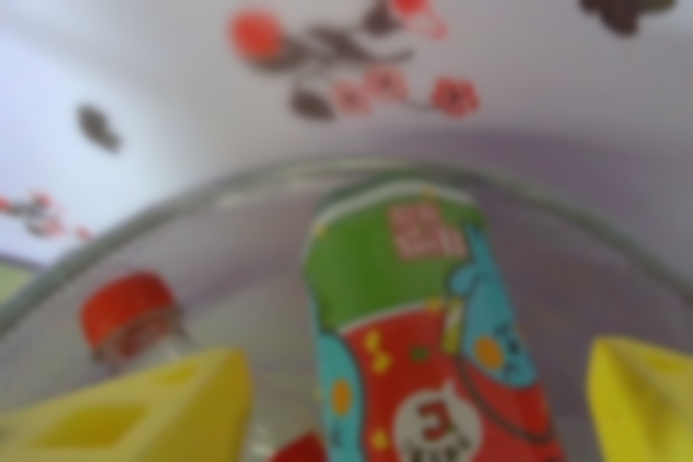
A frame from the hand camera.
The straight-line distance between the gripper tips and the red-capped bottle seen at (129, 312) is 132 mm.
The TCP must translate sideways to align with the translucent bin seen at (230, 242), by 72 mm left.
